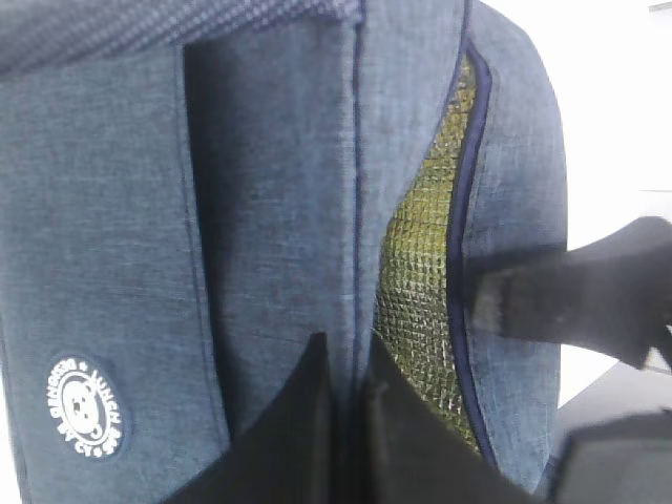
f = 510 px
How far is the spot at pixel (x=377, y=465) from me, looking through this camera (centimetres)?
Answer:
7.0 cm
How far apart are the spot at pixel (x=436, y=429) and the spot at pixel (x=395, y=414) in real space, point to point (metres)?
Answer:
0.007 m
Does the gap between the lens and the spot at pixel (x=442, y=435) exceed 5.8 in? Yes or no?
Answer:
No
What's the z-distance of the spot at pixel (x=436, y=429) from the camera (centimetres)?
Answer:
7.9 cm
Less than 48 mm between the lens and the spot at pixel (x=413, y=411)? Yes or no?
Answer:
No
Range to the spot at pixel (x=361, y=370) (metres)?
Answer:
0.097 m
